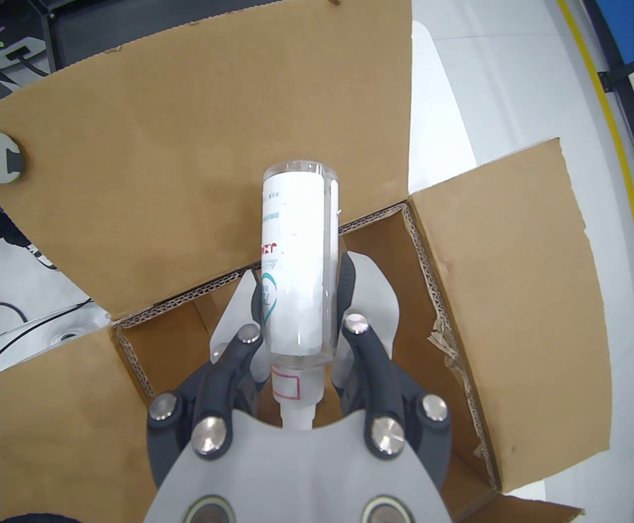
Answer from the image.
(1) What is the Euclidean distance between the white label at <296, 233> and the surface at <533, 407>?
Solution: My estimate is 26.8 cm.
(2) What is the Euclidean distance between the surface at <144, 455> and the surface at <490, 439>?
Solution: My estimate is 28.1 cm.
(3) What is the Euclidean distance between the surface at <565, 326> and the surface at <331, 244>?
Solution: My estimate is 23.5 cm.
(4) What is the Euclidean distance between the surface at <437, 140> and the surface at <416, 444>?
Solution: My estimate is 42.9 cm.
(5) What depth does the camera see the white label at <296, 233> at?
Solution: Roughly 10.2 cm from the viewpoint.
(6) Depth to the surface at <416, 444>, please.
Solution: About 6.1 cm from the camera.
